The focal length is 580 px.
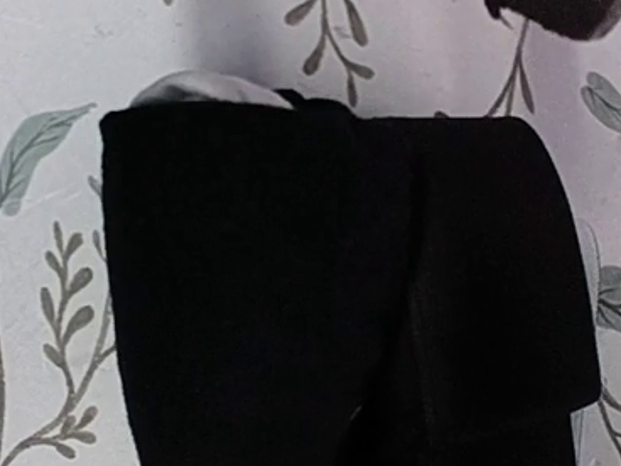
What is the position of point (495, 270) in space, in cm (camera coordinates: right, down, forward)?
(2.9, 0.6, 8.8)

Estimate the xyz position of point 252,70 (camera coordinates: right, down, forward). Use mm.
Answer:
(-11, -32, 110)

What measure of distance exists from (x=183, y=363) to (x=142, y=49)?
0.068 m

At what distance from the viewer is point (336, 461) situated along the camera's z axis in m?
0.074

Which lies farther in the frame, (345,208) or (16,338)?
(16,338)

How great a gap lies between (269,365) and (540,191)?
52 millimetres

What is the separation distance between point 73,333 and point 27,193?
30 millimetres

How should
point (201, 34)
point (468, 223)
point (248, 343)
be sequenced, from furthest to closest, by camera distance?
point (201, 34) → point (468, 223) → point (248, 343)

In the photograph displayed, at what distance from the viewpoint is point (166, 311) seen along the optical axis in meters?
0.071

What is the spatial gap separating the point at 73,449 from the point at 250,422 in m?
0.063

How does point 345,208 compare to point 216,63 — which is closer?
point 345,208

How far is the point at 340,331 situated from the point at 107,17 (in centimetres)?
8.0

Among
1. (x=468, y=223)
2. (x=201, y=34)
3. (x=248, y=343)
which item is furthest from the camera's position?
(x=201, y=34)

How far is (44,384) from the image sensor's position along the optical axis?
107 millimetres

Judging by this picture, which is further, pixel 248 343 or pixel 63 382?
pixel 63 382

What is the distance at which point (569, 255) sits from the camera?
8.7 centimetres

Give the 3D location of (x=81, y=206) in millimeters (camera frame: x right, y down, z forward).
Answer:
(-45, -5, 107)

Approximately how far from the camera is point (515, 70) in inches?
4.61

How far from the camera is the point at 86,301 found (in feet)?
0.353

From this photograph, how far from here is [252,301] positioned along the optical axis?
6.9 centimetres

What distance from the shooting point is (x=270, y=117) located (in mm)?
71

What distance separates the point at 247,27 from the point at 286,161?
0.051m

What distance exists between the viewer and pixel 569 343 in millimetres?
86
